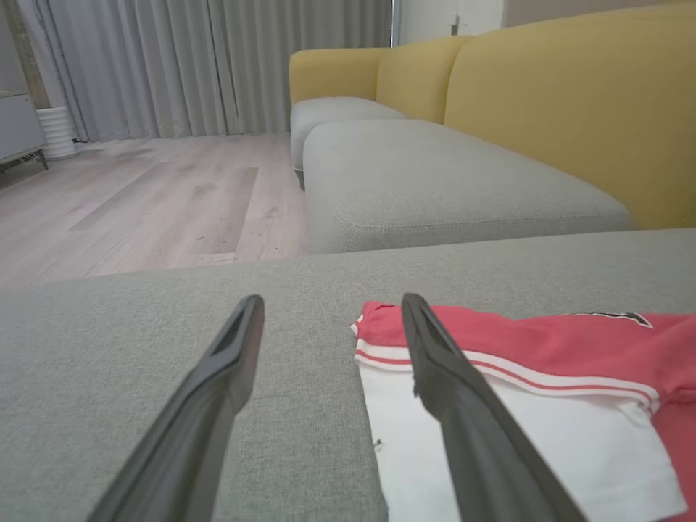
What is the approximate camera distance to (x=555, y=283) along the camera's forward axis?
31.6cm

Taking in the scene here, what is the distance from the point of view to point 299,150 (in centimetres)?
172.0

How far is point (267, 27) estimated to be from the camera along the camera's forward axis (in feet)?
9.921

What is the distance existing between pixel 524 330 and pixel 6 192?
2634 mm

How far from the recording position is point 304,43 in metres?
3.115

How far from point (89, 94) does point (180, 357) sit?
3838 mm

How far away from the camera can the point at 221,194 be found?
1746 millimetres

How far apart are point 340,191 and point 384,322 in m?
0.491

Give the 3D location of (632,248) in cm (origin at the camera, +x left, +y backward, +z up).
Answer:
(-31.4, -39.7, 1.4)

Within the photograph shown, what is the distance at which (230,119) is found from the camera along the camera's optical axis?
329.7 centimetres

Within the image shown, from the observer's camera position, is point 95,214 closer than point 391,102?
Yes

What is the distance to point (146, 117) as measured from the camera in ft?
10.391

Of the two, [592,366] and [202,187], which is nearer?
[592,366]

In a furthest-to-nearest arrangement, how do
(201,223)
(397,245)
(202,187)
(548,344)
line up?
(202,187)
(201,223)
(397,245)
(548,344)

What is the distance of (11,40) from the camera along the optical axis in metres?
2.286

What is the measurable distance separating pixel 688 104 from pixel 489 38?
0.817 m

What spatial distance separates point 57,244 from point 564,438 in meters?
1.622

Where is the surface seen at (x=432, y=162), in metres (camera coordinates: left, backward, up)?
(-0.177, -0.765, 0.208)

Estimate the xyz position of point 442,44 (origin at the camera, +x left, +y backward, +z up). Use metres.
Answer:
(-0.410, -1.577, 0.942)

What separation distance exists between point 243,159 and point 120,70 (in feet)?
5.482

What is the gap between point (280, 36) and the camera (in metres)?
3.074

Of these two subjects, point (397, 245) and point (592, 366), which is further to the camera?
point (397, 245)

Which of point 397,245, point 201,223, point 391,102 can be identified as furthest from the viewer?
point 391,102
